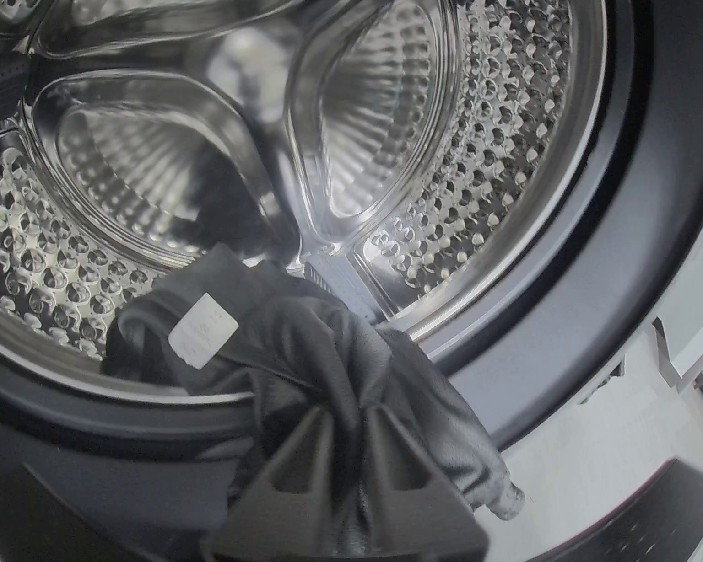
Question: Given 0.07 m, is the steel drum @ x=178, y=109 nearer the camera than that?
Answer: no

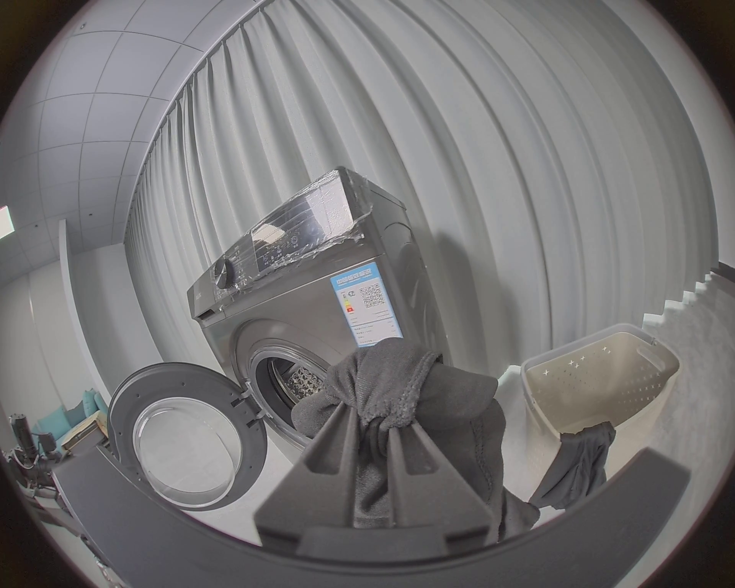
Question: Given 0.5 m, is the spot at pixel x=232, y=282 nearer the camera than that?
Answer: yes

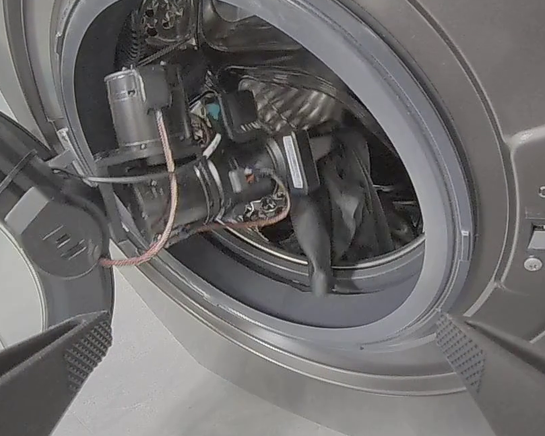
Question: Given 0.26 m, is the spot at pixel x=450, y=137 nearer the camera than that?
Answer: yes

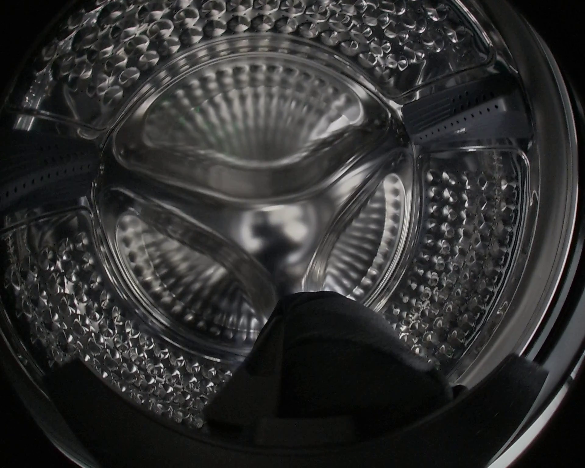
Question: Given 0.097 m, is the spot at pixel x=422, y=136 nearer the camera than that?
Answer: no

